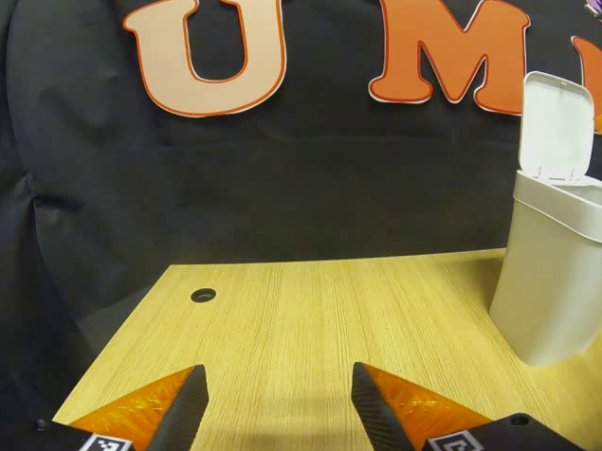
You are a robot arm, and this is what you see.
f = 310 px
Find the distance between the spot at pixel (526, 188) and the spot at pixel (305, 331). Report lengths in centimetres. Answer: 37.4
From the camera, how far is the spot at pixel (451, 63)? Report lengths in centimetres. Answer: 42.3
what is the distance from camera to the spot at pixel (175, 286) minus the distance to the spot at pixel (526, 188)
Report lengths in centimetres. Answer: 25.0
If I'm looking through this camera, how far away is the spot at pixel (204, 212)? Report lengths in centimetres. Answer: 57.0
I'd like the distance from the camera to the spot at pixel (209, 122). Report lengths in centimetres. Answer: 48.6
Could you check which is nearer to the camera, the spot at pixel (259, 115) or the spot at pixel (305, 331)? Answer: spot at pixel (305, 331)
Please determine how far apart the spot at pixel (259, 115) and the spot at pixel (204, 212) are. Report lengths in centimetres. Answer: 23.7
